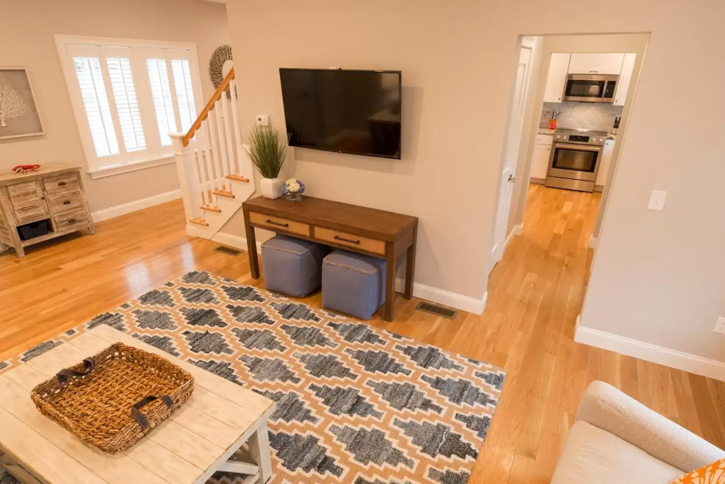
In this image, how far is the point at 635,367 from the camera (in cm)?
259

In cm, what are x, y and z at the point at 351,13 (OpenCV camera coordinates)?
(-7, -162, 285)

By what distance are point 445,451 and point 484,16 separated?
252cm

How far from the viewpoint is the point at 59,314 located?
3.19 meters

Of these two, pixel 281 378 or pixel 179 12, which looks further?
pixel 179 12

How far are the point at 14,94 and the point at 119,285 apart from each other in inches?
88.6

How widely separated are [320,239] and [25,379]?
6.11 ft

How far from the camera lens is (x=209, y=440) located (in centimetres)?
156

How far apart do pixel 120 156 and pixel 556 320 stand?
5.18 metres

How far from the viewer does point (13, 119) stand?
13.4ft

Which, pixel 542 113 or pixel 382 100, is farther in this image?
pixel 542 113

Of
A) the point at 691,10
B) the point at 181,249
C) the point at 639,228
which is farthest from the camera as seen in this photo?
the point at 181,249

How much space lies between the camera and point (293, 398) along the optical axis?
2.37 meters

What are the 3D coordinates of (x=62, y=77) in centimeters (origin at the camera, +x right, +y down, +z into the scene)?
(-315, -173, 437)

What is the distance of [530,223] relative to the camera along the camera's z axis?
5.15 meters

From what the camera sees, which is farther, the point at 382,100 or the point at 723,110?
the point at 382,100

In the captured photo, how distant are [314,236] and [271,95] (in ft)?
4.23

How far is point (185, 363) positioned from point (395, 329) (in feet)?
4.91

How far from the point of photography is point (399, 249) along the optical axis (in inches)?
117

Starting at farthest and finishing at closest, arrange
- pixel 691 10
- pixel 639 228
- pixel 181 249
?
pixel 181 249
pixel 639 228
pixel 691 10

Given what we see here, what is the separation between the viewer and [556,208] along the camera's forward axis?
18.6 ft

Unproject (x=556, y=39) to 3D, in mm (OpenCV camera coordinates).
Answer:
(2002, -2076, 4059)

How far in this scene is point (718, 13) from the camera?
6.30 feet
